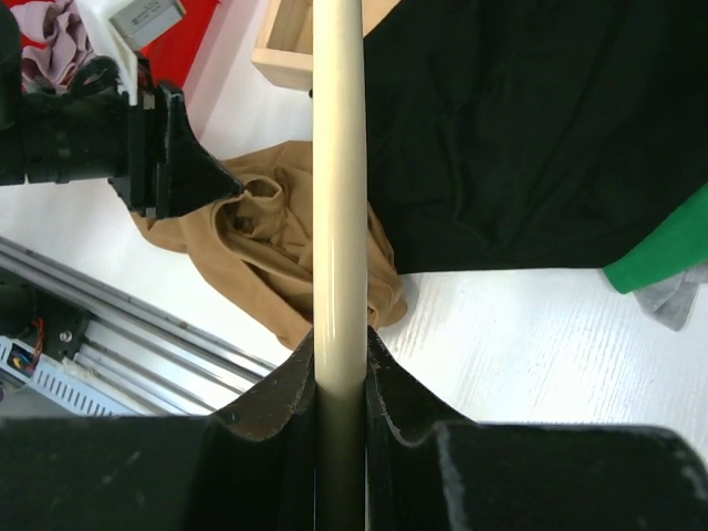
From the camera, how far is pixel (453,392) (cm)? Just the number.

39.3

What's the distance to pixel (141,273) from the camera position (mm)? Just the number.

510

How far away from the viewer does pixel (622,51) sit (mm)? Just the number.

286

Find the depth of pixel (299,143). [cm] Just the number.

44.7

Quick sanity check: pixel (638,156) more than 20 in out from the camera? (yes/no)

No

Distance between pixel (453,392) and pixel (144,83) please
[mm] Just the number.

344

